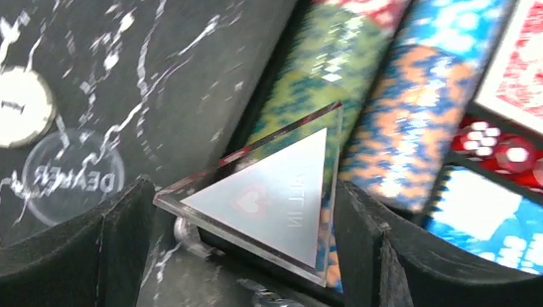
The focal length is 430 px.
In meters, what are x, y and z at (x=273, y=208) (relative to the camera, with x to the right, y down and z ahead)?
(0.001, 0.019, 0.153)

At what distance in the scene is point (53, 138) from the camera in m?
0.222

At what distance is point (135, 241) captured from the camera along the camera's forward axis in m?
0.124

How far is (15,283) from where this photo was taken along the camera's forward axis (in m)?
0.065

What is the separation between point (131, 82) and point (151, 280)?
10.3 cm

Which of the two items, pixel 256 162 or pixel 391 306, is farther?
pixel 256 162

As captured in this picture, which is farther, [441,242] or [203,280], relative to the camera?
[203,280]

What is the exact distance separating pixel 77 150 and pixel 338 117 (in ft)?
0.457

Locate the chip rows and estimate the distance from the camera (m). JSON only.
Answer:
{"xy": [359, 16], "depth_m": 0.183}

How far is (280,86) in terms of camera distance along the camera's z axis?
0.188 m

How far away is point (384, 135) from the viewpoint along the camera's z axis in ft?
0.604

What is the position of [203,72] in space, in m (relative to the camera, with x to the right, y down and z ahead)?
(-0.036, -0.043, 0.227)

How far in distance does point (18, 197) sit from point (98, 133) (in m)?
0.052

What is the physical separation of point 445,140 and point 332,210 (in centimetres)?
6.5

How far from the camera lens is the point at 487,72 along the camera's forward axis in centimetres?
20.7

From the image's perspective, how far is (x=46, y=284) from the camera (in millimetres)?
74

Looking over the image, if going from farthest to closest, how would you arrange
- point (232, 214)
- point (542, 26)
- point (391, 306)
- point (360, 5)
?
1. point (542, 26)
2. point (360, 5)
3. point (232, 214)
4. point (391, 306)

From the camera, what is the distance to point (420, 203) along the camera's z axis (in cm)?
18.7

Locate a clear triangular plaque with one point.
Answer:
(280,195)
